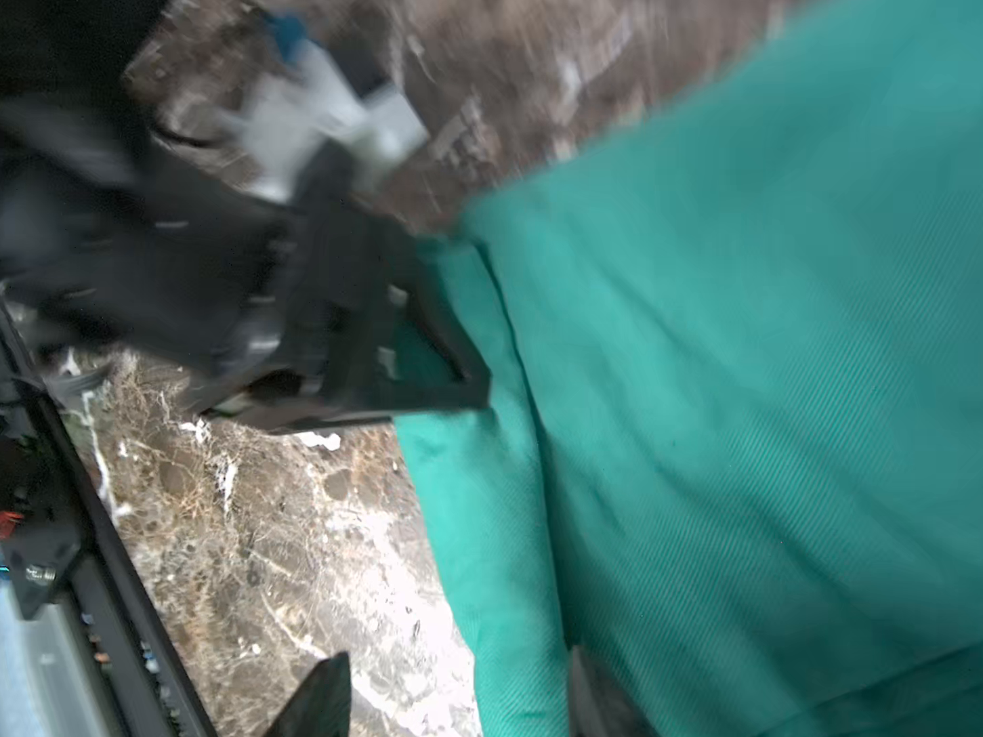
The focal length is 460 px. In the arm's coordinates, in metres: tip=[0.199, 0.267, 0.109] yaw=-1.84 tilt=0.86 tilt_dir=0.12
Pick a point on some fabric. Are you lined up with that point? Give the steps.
Fabric: pixel (773, 485)
Where the gripper would land if lowered vertically: (536, 634)
Gap right in the picture ≈ 0.080 m
Gap up in the picture ≈ 0.046 m
Picture right, in the arm's axes = (cos(yaw), sin(yaw)) = (cos(-1.84), sin(-1.84)) = (-0.266, -0.964)
Picture up, in the arm's axes = (-sin(yaw), cos(yaw)) = (0.964, -0.266)
Move = gap right × picture right + gap up × picture up = 0.080 × (-0.266, -0.964) + 0.046 × (0.964, -0.266) = (0.023, -0.089) m
New position = tip + move = (0.199, 0.267) + (0.023, -0.089) = (0.222, 0.178) m
Length of the move = √(0.023² + (-0.089)²) = 0.092 m
Lined up (within 0.02 m)? 0.092 ≥ 0.02, so no
